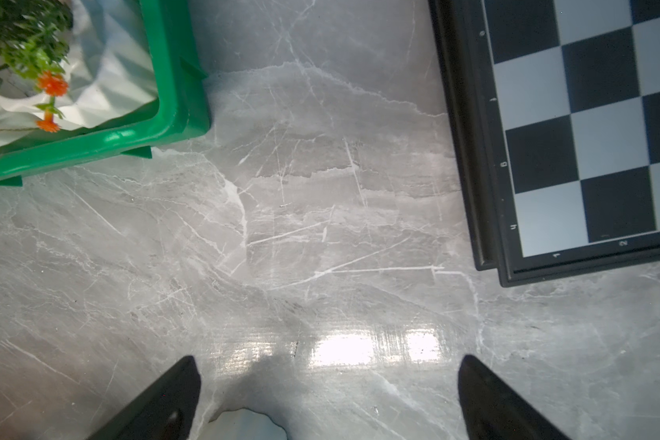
Measured at the fingertips, my distance to the chequered board seen at [596, 123] is 0.190m.
